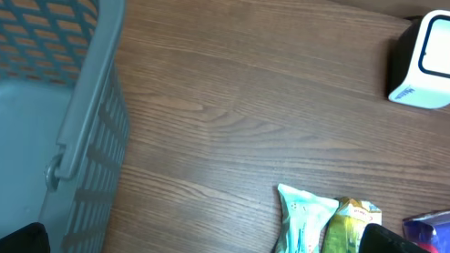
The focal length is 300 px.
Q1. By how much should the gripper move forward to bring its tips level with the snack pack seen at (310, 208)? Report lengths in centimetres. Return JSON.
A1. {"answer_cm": 25.8}

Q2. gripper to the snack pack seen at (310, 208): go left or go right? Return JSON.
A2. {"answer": "right"}

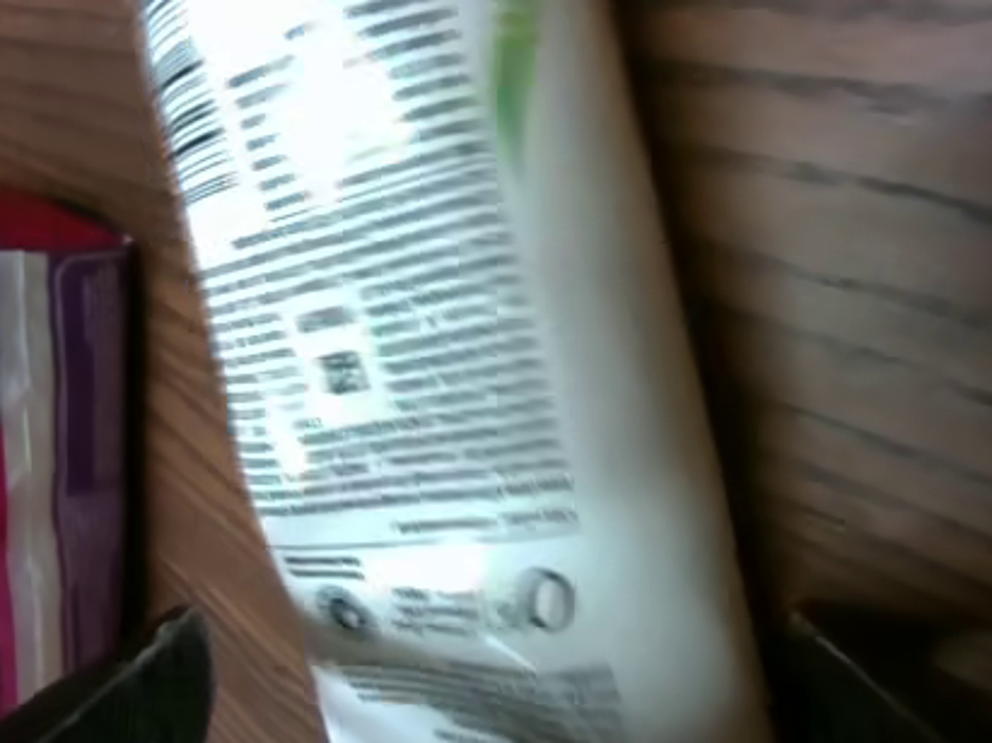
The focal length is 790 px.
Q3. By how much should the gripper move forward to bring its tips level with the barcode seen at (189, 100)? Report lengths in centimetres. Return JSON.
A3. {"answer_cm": 2.0}

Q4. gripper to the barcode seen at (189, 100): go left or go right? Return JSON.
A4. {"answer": "left"}

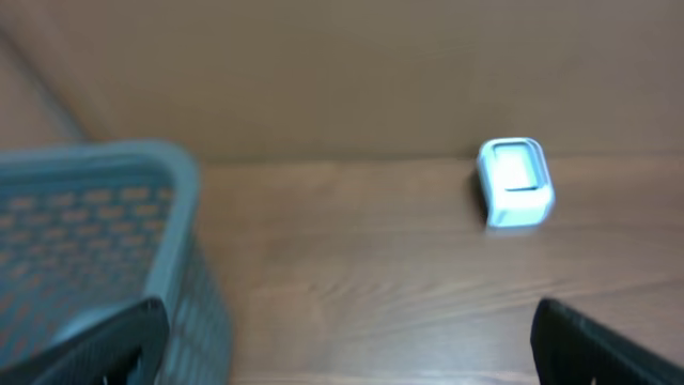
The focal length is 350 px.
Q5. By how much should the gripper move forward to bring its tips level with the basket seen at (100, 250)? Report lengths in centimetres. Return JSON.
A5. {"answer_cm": 24.7}

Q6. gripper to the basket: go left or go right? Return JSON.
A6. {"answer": "left"}

